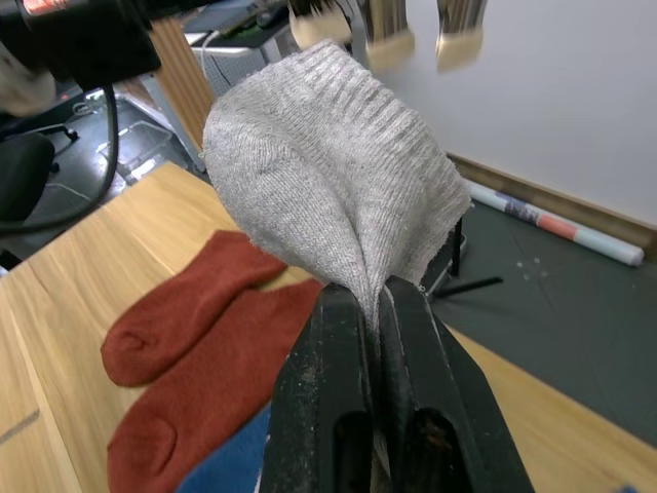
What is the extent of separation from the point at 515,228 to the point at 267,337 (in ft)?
3.07

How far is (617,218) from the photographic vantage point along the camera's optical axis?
913 millimetres

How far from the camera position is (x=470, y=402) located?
0.06 metres

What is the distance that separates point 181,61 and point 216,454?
38.6 centimetres

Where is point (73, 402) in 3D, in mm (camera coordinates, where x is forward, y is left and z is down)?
(309, 199, 122)

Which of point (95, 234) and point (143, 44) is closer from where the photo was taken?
point (143, 44)

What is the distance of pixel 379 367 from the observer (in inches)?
3.02

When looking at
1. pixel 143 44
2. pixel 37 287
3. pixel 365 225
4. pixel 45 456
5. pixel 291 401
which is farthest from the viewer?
pixel 37 287

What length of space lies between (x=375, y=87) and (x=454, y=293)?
0.87 m

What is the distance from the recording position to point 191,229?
16.89 inches

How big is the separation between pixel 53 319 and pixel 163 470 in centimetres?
22.2

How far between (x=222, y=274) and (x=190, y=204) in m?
0.15

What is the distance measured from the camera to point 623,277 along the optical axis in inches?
35.22

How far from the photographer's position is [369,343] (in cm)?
8.0

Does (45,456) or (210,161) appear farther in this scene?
(45,456)

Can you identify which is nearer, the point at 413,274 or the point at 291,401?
the point at 291,401

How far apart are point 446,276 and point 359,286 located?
90.0 centimetres

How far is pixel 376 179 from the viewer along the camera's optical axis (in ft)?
0.35

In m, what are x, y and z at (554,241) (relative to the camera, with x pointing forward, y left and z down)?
(0.996, -0.565, -0.008)

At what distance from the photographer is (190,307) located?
34.2 centimetres

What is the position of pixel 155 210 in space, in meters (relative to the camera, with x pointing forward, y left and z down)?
(0.472, 0.205, -0.041)

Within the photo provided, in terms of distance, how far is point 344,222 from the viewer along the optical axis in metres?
0.10

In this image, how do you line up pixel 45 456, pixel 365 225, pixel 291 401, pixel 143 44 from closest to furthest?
pixel 291 401
pixel 365 225
pixel 143 44
pixel 45 456
